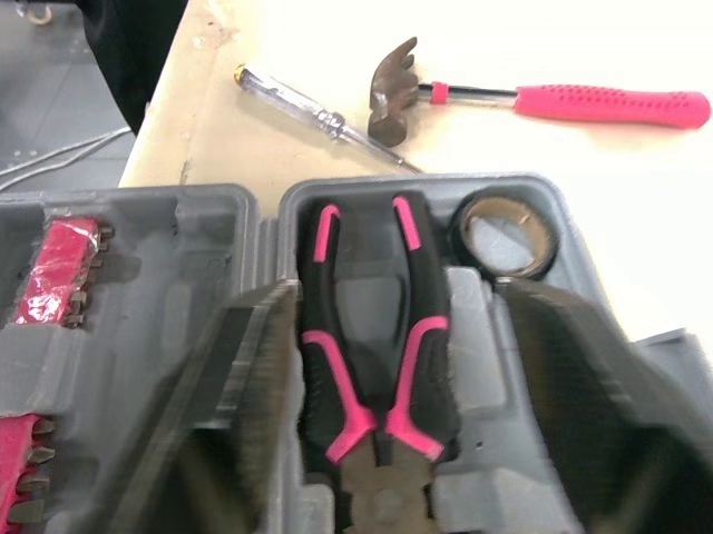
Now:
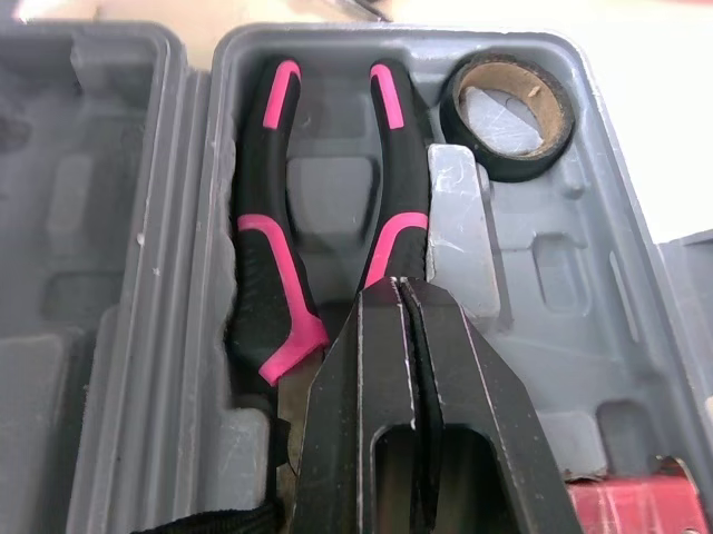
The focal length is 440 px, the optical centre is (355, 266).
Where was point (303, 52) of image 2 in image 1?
[343, 197]
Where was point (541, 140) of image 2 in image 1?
[532, 259]
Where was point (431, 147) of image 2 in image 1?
[446, 269]
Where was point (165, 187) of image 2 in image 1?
hidden
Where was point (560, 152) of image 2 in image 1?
[547, 268]
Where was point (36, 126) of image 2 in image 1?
[145, 260]
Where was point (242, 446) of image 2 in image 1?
[314, 514]
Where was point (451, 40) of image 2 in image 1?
[457, 184]
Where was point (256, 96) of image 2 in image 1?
[311, 235]
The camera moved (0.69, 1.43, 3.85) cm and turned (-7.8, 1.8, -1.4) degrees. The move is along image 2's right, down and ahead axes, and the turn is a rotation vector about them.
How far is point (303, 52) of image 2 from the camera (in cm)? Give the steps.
Same point in image 1: (343, 197)
Lens distortion: small
Corrected for the turn = (343, 197) rotated by (7.8, -1.8, 1.4) degrees = (331, 133)
Disparity in y = 133 - 52 = 81 px
Pixels from centre = 133 - 266 = -133 px
Depth = (focal length * move down - pixels from centre * move ahead) / disparity = (440 * 1.43 - (-133) * 3.85) / 81 = (629.2 - (-512.05)) / 81 = 1141.25 / 81 = 14.1 cm
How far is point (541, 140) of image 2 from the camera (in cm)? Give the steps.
Same point in image 1: (532, 259)
Lens distortion: small
Corrected for the turn = (532, 259) rotated by (7.8, -1.8, 1.4) degrees = (519, 203)
Disparity in y = 203 - 140 = 63 px
Pixels from centre = 203 - 266 = -63 px
Depth = (focal length * move down - pixels from centre * move ahead) / disparity = (440 * 1.43 - (-63) * 3.85) / 63 = (629.2 - (-242.55)) / 63 = 871.75 / 63 = 13.8 cm
